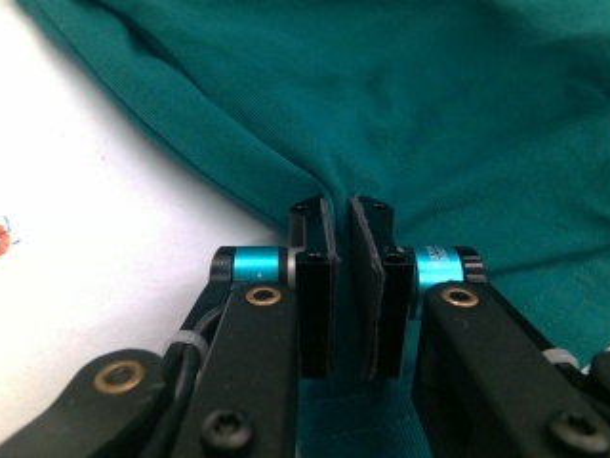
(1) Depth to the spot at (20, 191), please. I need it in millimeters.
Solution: 111 mm
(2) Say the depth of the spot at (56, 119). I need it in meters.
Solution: 0.126 m
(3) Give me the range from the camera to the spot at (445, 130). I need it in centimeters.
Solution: 13.1 cm
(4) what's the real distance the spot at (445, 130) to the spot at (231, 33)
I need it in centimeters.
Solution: 7.7 cm
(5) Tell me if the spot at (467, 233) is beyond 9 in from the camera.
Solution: no
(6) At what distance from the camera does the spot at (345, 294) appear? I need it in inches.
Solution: 3.8 in
